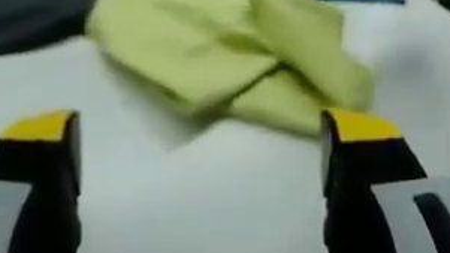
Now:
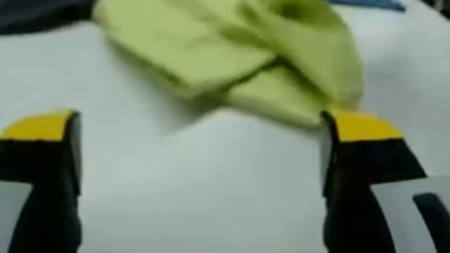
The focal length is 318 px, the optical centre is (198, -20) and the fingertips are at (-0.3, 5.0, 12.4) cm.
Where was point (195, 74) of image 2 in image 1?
[195, 87]
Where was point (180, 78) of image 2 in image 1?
[179, 93]
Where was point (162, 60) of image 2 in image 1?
[160, 74]
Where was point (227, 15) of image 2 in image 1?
[226, 20]
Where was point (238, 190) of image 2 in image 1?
[242, 204]
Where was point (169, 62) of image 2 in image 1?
[168, 75]
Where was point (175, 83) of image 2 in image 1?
[175, 98]
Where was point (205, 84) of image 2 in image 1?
[206, 98]
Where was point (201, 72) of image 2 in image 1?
[201, 85]
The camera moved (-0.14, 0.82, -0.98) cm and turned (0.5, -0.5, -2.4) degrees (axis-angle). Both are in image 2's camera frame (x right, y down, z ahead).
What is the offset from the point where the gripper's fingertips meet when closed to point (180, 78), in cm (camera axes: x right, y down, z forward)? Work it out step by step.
Same point in image 1: (179, 93)
Lens distortion: too large to triangulate
Depth ≈ 20.0 cm
Right of the camera ≈ -1.2 cm
Down from the camera ≈ 6.4 cm
Offset = (right, down, depth) - fingertips = (-1.2, 6.4, 20.0) - (-0.3, 5.0, 12.4) = (-0.9, 1.4, 7.6) cm
Would the fingertips close on that exact spot? no
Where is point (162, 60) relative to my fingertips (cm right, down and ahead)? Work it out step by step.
Same point in image 1: (160, 74)
Lens distortion: too large to triangulate
Depth ≈ 21.6 cm
Right of the camera ≈ -2.5 cm
Down from the camera ≈ 5.6 cm
Offset = (right, down, depth) - fingertips = (-2.5, 5.6, 21.6) - (-0.3, 5.0, 12.4) = (-2.2, 0.6, 9.2) cm
Would the fingertips close on that exact spot? no
